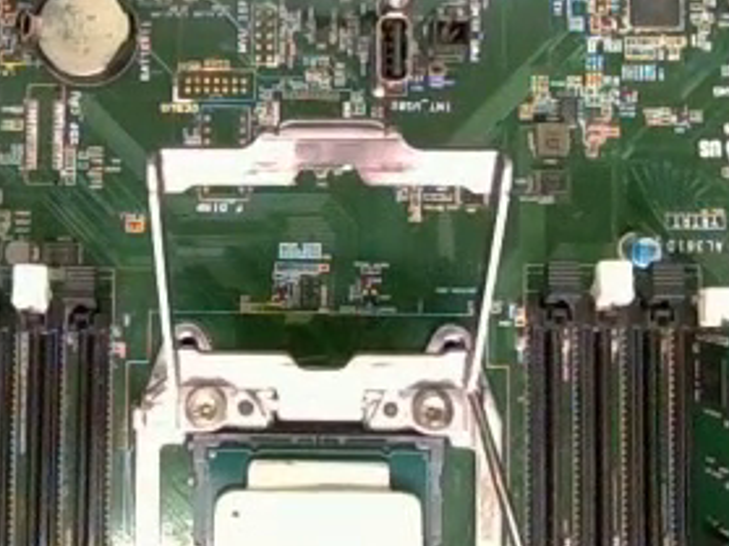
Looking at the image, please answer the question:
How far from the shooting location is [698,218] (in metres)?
0.225

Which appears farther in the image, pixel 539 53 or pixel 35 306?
pixel 539 53

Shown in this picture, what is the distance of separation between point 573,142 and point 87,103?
0.343 feet

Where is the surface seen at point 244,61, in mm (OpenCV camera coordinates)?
(-26, -46, 218)

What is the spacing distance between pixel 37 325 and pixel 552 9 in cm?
12.7

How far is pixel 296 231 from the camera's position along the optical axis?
0.219m

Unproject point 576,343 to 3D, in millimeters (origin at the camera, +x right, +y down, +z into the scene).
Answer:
(43, 14, 220)

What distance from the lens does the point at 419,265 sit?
0.221m

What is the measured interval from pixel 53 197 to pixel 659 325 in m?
0.128

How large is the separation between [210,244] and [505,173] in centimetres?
6.3

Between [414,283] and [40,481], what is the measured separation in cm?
8.8

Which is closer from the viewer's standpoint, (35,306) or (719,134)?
(35,306)

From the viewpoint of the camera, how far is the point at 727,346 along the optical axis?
0.203m

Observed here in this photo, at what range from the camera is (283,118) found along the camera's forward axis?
8.61 inches

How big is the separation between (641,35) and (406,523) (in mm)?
114

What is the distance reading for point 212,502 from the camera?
0.700 feet

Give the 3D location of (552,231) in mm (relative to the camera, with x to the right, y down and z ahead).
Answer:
(39, -9, 223)

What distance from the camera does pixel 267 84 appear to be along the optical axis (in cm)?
21.9

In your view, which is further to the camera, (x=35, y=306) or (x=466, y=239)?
(x=466, y=239)

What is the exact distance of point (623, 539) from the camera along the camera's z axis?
222 mm

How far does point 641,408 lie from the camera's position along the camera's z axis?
8.67 inches
